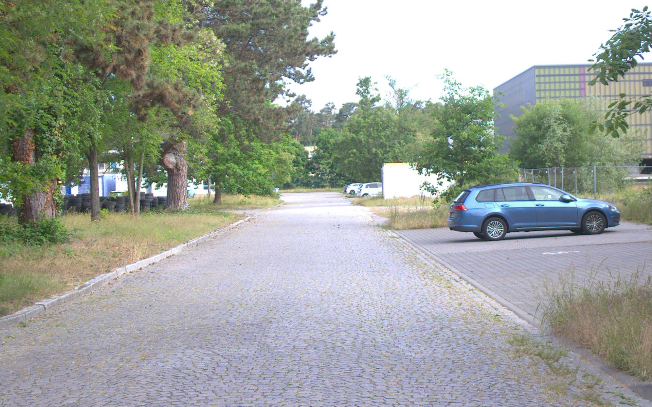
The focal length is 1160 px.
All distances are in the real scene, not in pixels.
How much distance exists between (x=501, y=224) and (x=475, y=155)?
11.6 meters

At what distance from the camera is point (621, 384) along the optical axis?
9.15 meters

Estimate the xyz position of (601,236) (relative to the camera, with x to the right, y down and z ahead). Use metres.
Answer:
(7.07, 0.95, 29.60)

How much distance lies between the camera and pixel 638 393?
8.71 meters

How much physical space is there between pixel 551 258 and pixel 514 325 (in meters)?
10.8

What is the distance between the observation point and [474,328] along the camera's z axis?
12784mm

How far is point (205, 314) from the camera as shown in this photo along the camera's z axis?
1434 centimetres

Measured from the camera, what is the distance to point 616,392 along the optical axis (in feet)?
28.9

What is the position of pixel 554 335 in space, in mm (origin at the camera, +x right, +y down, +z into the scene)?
(2316, 1357, 11679)

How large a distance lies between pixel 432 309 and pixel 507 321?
4.50 feet

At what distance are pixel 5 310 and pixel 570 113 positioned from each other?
2614 inches

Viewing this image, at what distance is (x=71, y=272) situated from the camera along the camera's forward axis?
1983 centimetres

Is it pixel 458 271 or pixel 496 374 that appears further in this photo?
pixel 458 271

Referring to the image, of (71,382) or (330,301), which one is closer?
(71,382)

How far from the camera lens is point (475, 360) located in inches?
403

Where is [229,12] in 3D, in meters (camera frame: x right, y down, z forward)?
(-3.70, -7.31, 45.68)

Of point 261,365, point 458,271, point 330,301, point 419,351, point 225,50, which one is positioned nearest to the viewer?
point 261,365

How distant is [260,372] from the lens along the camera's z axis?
9510 mm

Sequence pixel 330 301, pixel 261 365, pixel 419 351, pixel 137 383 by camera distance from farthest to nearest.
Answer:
pixel 330 301 → pixel 419 351 → pixel 261 365 → pixel 137 383

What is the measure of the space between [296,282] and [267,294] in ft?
6.42

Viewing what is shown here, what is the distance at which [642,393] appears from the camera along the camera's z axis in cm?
873

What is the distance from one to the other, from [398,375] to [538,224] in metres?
21.6

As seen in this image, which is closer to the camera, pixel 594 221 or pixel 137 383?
pixel 137 383
